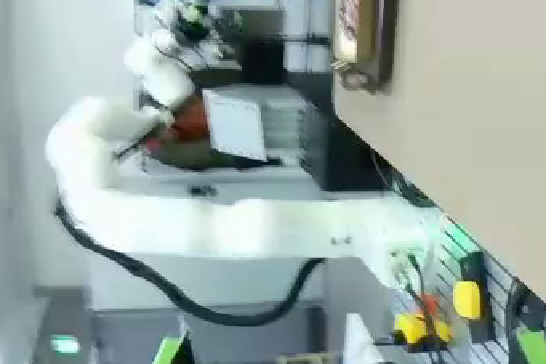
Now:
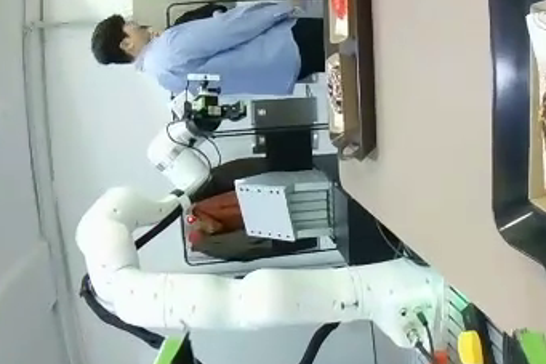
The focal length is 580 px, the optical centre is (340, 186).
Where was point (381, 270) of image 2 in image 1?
[375, 207]
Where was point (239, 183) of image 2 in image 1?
[209, 95]
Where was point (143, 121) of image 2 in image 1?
[107, 21]
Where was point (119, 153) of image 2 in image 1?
[80, 52]
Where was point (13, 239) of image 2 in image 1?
out of view
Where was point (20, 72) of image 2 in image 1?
out of view
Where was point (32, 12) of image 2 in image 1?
out of view
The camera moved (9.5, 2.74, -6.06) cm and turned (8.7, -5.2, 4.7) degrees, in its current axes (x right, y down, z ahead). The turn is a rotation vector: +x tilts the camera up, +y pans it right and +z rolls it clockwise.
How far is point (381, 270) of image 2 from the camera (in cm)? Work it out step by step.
Same point in image 1: (375, 207)
Lens distortion: small
Without the rotation = (375, 207) rotated by (-8.7, 5.2, -4.7) degrees = (435, 292)
Disparity in x = 435 - 381 = 54 px
Pixels from centre = 435 - 340 = 95 px
Depth = (focal length × move right - pixels from centre × move ahead) / disparity = (580 × 9.5 - 95 × (-6.06)) / 54 = (5510 - (-575.7)) / 54 = 6085.7 / 54 = 112.7 cm
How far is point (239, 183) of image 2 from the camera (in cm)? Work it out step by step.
Same point in image 1: (209, 95)
Lens distortion: small
Without the rotation = (209, 95) rotated by (-8.7, 5.2, -4.7) degrees = (261, 193)
Disparity in x = 261 - 239 = 22 px
Pixels from centre = 261 - 340 = -79 px
Depth = (focal length × move right - pixels from centre × move ahead) / disparity = (580 × 9.5 - (-79) × (-6.06)) / 22 = (5510 - 478.74) / 22 = 5031.26 / 22 = 228.7 cm
